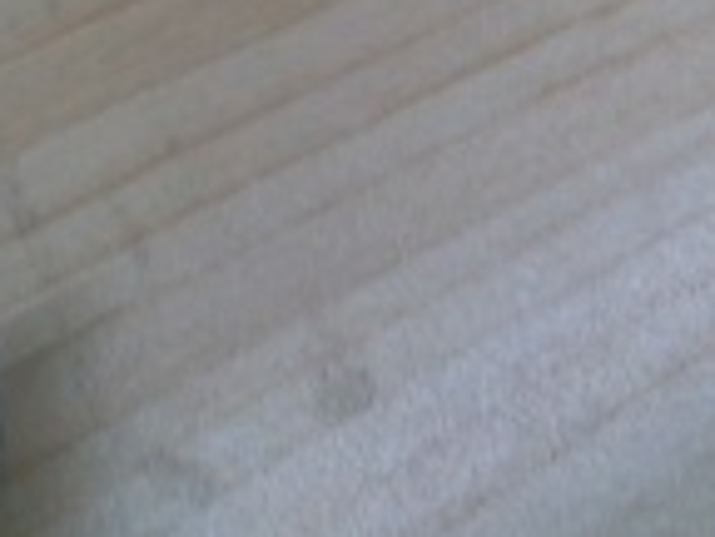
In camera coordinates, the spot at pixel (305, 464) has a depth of 3.9 inches.
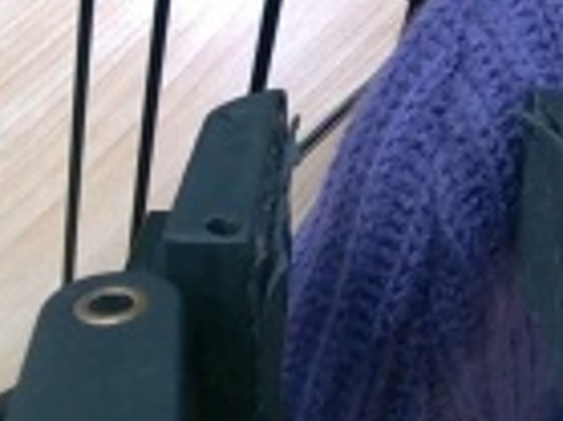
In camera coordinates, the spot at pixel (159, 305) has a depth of 2.8 inches.
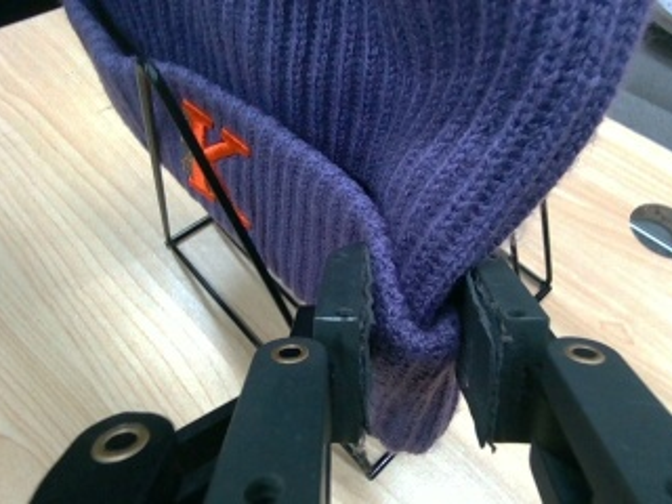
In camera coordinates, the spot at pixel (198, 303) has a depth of 11.0 inches.
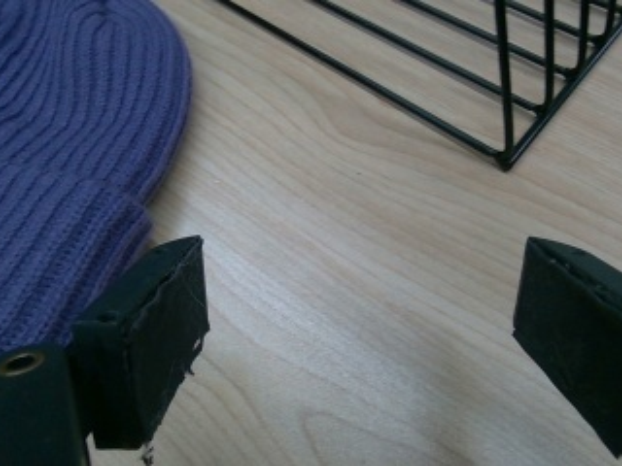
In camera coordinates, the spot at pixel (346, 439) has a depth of 4.6 inches.
